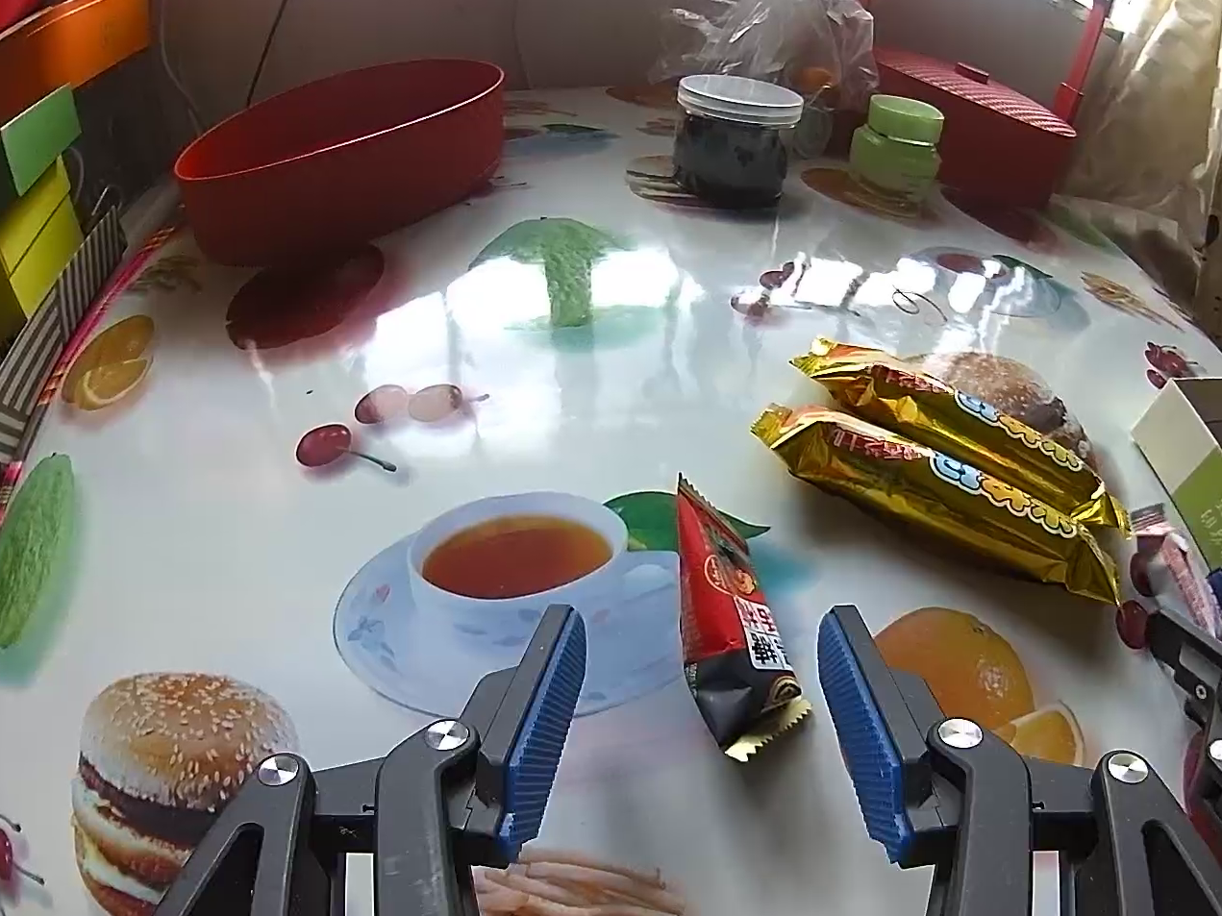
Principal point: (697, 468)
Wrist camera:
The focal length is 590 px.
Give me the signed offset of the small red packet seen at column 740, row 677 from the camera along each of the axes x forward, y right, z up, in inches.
(4.5, 0.4, -1.6)
